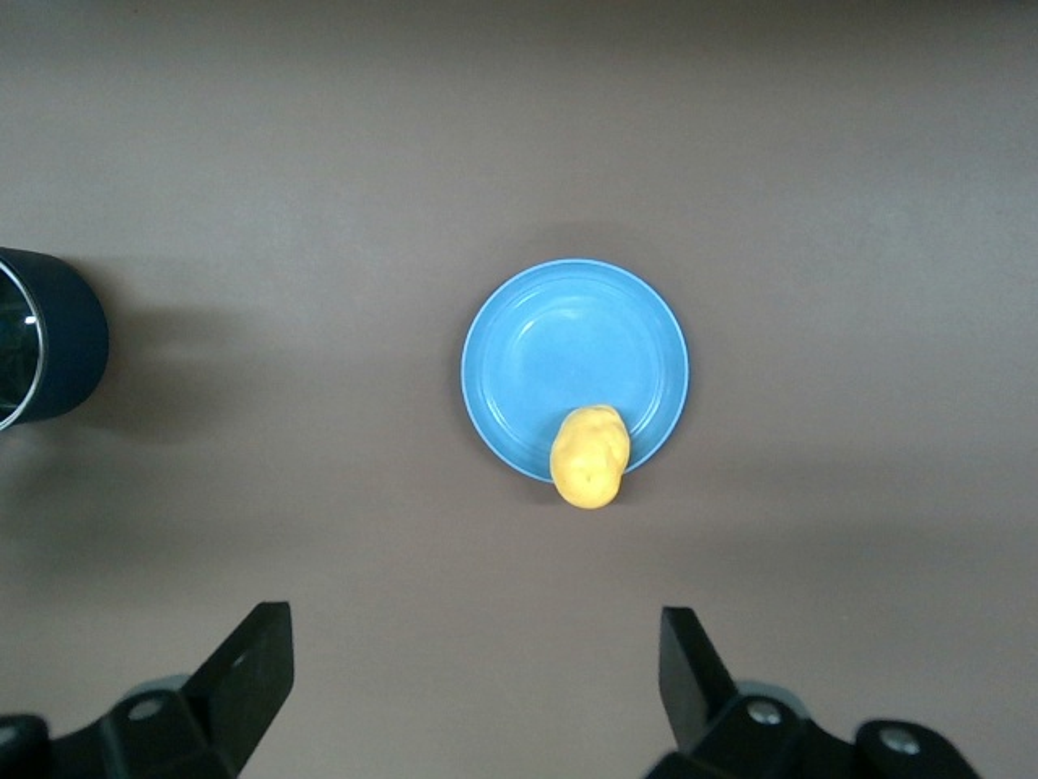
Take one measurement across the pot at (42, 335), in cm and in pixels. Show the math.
Physical size ~ 14.4 cm
Edge pixels: (55, 258), (55, 416)
Apparent size = 416 - 258 = 158 px
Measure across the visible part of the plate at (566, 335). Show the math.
Physical size ~ 20.2 cm
Edge pixels: (460, 380), (688, 357)
Apparent size = sqrt((688 - 460)**2 + (380 - 357)**2) = 229 px
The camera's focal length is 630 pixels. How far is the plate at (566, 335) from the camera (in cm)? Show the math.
Distance = focal length * physical size / apparent size = 630 * 20.2 / 229 = 55.6 cm
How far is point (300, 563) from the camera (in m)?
0.611
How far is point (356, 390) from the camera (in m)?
0.593
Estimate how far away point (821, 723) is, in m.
0.593
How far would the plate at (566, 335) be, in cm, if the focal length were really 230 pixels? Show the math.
Distance = focal length * physical size / apparent size = 230 * 20.2 / 229 = 20.3 cm
